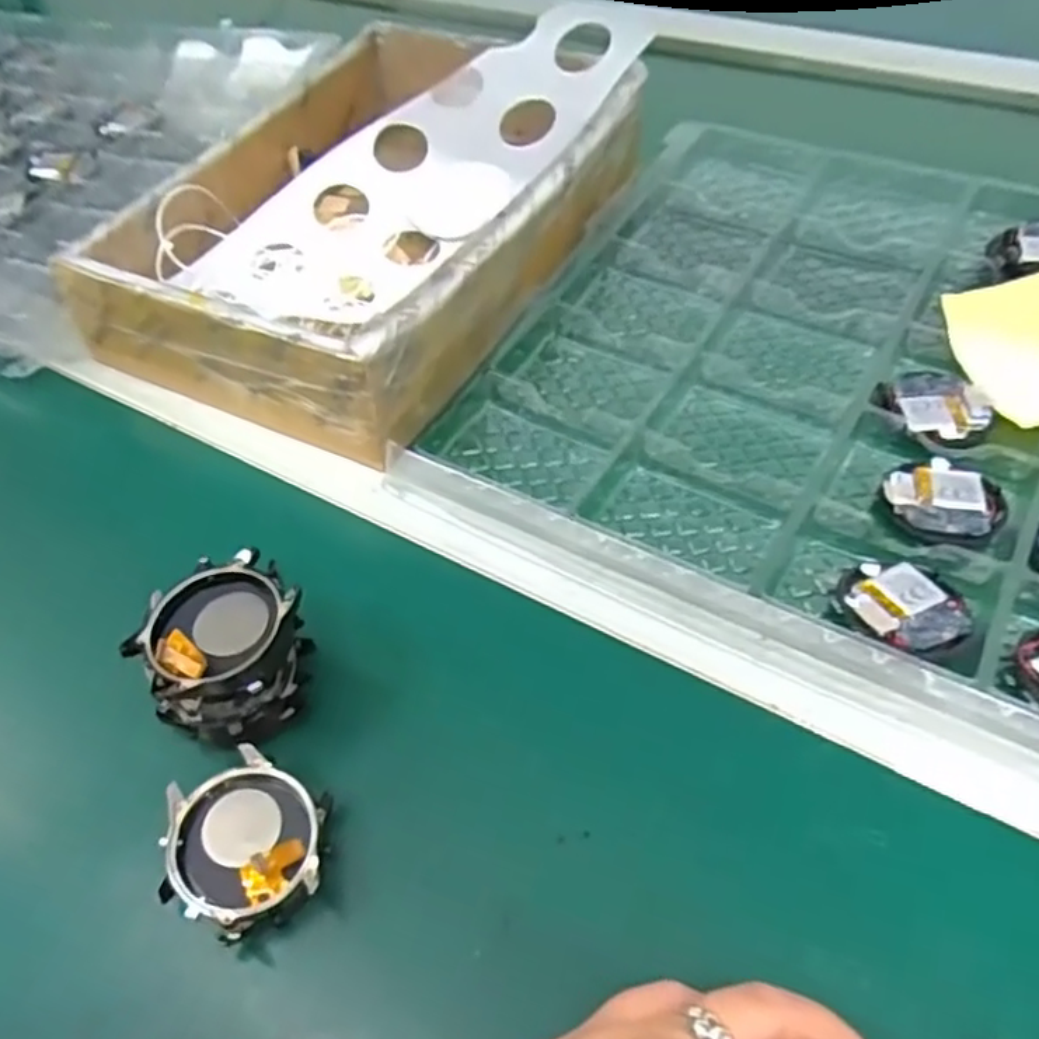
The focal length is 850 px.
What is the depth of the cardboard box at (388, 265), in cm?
43.5
